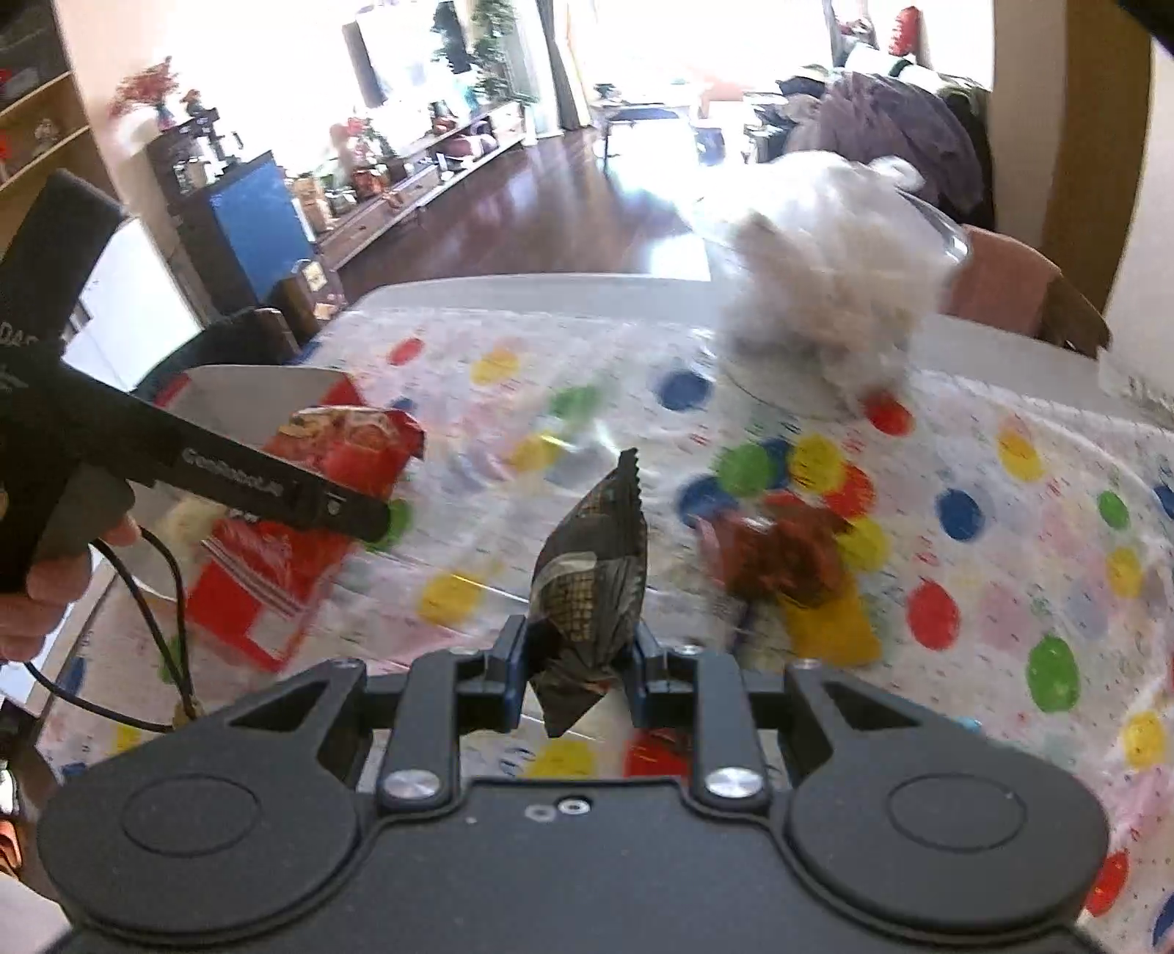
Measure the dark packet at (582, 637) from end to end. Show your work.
True span: about 5.9 cm
Opposite edges: (573, 724), (600, 481)
Span in the image = sqrt((600 - 573)^2 + (724 - 481)^2) = 244 px
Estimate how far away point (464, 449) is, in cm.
45.6
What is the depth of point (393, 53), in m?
2.52
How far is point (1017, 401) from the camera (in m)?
0.38
